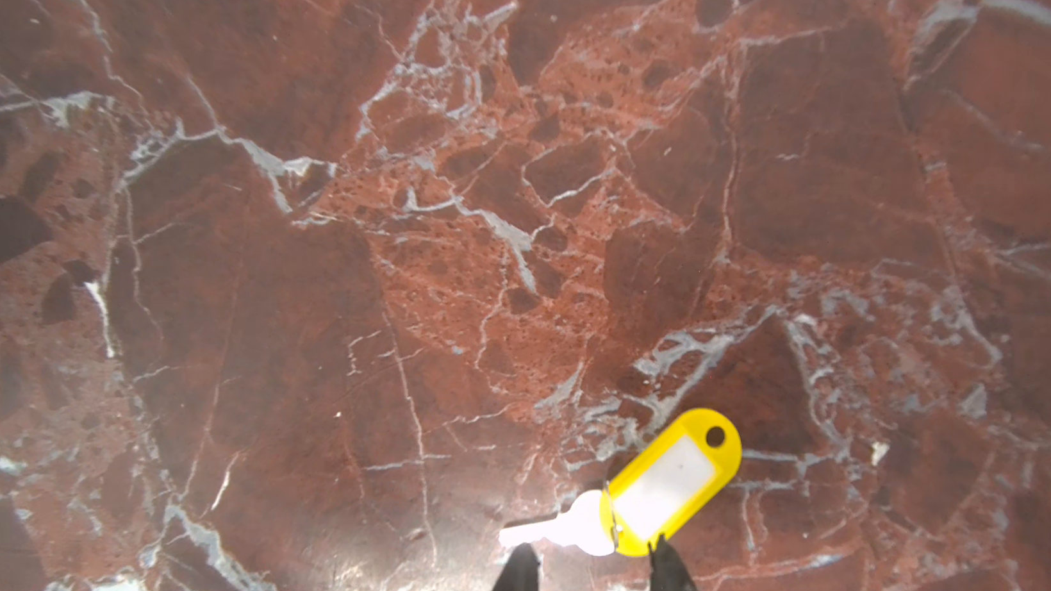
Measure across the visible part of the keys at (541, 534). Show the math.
Real span ≈ 3.2 cm
Endpoints: (500, 544), (601, 522)
Span in the image = √((601 - 500)² + (544 - 522)²) = 103 px
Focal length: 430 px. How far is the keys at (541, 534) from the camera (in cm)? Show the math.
Distance from the camera = focal length × real span / span in the image = 430 × 3.2 / 103 = 13.4 cm
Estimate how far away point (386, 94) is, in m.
0.144
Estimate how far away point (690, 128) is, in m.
0.133
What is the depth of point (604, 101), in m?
0.136
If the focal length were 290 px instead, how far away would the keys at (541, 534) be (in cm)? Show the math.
Distance from the camera = focal length × real span / span in the image = 290 × 3.2 / 103 = 9.0 cm
